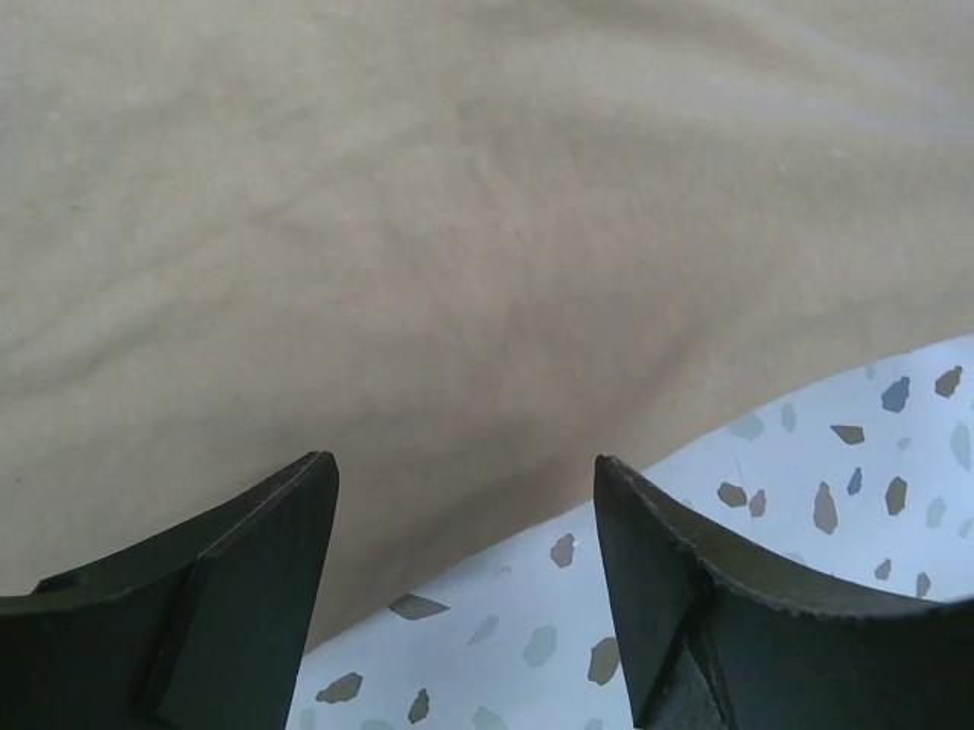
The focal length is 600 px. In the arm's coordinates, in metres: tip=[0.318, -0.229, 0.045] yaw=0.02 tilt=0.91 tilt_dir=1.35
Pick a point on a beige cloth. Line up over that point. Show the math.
Beige cloth: at (467, 247)
Where the gripper would land: (436, 454)
Error right in the image ≈ 0.009 m
Error up in the image ≈ 0.064 m
Image right, in the arm's axes = (cos(yaw), sin(yaw)) = (cos(0.02), sin(0.02)) = (1.000, 0.020)
Image up, in the arm's axes = (-sin(yaw), cos(yaw)) = (-0.020, 1.000)
Move = error right · image right + error up · image up = 0.009 · (1.000, 0.020) + 0.064 · (-0.020, 1.000) = (0.008, 0.064) m
Target = tip + move = (0.318, -0.229) + (0.008, 0.064) = (0.326, -0.165) m
Length of the move = √(0.008² + 0.064²) = 0.064 m
Lined up before moving (within 0.02 m)? 0.064 ≥ 0.02, so no
